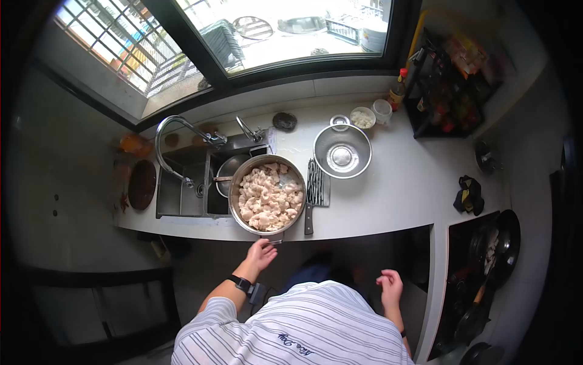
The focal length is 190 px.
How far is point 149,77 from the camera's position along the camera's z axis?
3.198ft

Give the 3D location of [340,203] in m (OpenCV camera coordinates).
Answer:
(0.190, 0.093, 0.691)

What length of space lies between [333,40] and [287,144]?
600mm

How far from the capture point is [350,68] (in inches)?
24.82

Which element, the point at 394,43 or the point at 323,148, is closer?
the point at 394,43

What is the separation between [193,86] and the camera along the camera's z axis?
2.673 ft

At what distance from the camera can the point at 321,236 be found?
680 millimetres

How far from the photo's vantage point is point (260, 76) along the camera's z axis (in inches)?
25.85

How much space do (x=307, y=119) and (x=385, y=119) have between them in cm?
35.0

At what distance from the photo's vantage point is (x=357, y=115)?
71.4 cm

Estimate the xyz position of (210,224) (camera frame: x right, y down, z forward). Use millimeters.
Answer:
(-371, 208, 789)

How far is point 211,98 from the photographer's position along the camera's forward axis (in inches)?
27.79

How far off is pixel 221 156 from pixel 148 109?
667 millimetres

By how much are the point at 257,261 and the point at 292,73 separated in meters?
0.69

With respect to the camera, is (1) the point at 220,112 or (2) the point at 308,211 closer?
(2) the point at 308,211

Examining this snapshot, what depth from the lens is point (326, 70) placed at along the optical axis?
2.092 feet

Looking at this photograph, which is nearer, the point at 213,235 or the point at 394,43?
the point at 394,43

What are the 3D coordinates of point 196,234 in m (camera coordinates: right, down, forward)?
(-0.465, 0.275, 0.819)

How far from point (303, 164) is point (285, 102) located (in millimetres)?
307

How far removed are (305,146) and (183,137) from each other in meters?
0.74

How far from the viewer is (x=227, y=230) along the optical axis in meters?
0.79
